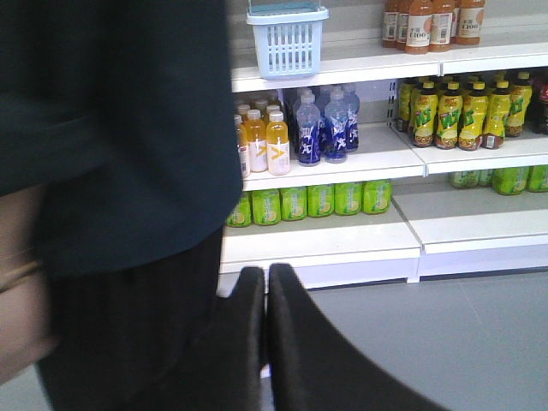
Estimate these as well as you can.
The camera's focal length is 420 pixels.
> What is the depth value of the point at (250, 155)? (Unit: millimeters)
Approximately 1264 millimeters.
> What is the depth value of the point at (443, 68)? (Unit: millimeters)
Approximately 1134 millimeters.
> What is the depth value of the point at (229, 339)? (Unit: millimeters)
Approximately 83 millimeters.
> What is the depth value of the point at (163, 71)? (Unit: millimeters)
Approximately 366 millimeters.
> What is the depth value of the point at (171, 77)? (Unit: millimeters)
Approximately 372 millimeters.
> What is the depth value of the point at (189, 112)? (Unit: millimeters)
Approximately 395 millimeters.
